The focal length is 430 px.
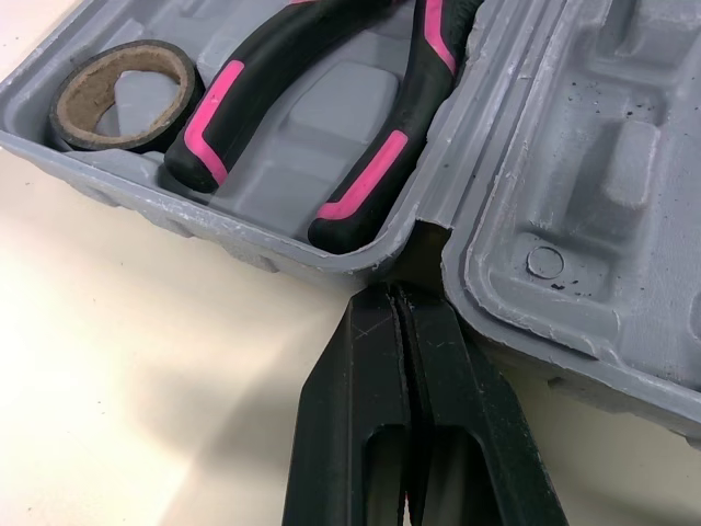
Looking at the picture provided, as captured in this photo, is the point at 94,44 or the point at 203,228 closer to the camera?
the point at 203,228

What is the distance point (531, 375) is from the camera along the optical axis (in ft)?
0.26

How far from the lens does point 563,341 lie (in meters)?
0.07

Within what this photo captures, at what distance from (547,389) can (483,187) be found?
40 mm

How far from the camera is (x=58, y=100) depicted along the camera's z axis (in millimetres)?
115

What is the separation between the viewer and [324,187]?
0.338ft

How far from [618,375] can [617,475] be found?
0.03 metres

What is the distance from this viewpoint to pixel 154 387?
0.321 feet

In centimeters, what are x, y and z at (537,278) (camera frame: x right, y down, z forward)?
(3.8, 0.4, 8.7)

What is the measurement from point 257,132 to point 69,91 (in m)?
0.05

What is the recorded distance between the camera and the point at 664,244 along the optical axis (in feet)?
0.28

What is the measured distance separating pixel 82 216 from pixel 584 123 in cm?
12.6

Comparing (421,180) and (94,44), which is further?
(94,44)

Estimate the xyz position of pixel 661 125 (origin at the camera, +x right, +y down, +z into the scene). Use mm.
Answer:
(70, -31, 96)

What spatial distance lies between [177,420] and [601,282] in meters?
0.09

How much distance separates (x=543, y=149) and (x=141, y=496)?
114 millimetres

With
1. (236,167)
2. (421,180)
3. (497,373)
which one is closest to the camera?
(497,373)

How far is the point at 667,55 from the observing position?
102mm

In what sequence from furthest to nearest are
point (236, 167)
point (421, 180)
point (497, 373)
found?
point (236, 167), point (421, 180), point (497, 373)

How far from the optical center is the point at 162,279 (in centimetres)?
10.5

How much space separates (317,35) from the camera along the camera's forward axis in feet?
0.38

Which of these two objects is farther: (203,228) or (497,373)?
(203,228)

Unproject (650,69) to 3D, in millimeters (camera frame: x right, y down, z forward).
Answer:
(72, -46, 102)
